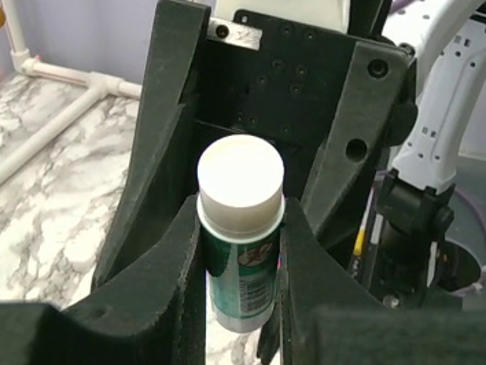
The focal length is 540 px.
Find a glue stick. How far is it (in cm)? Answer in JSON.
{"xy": [240, 203], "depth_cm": 10.5}
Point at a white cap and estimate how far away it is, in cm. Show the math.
Position in the image: (240, 172)
Edges: (240, 135), (240, 238)
Size in the image = 238 - 135 = 103 px
Physical size: about 2.2 cm
Distance from the camera = focal length * physical size / size in the image = 540 * 2.2 / 103 = 11.5 cm
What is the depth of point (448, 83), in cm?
55.0
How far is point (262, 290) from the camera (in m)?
0.084
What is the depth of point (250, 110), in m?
0.232
